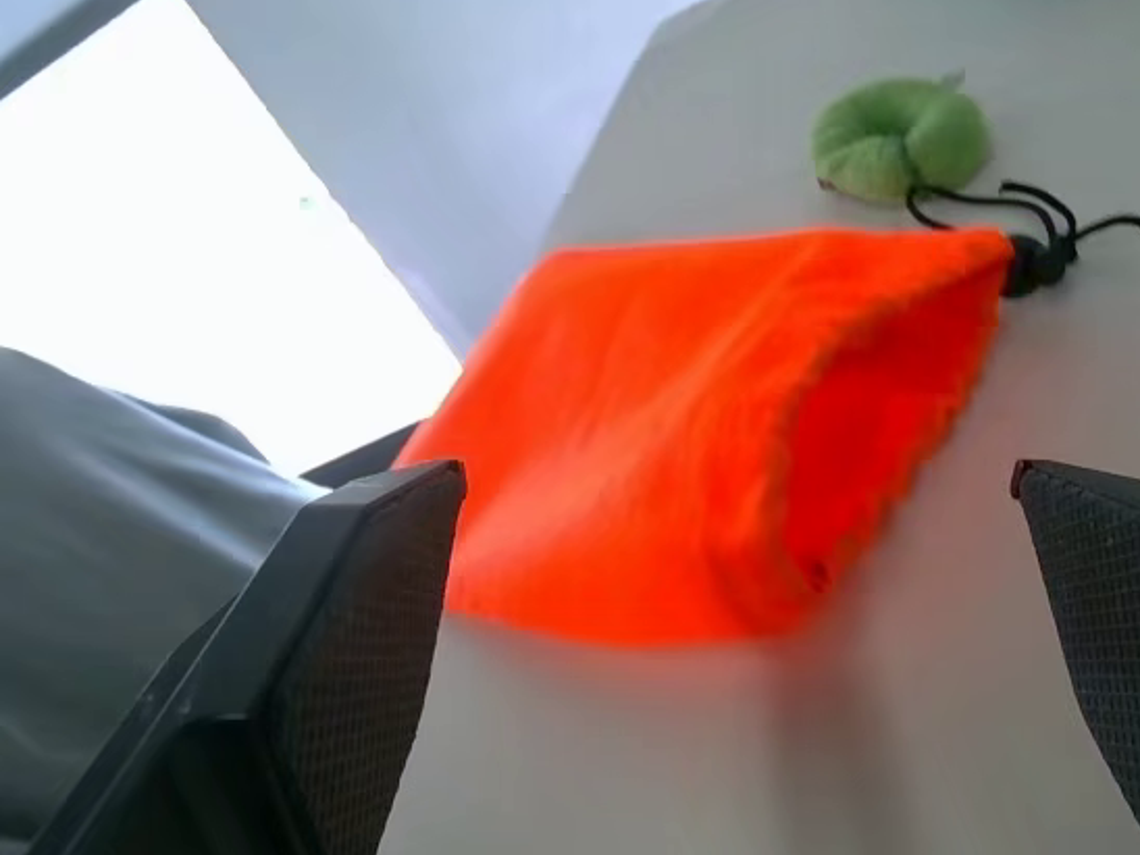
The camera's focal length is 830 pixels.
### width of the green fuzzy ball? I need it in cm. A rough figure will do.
My estimate is 7cm.

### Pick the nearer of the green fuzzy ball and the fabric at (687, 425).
Closer: the fabric

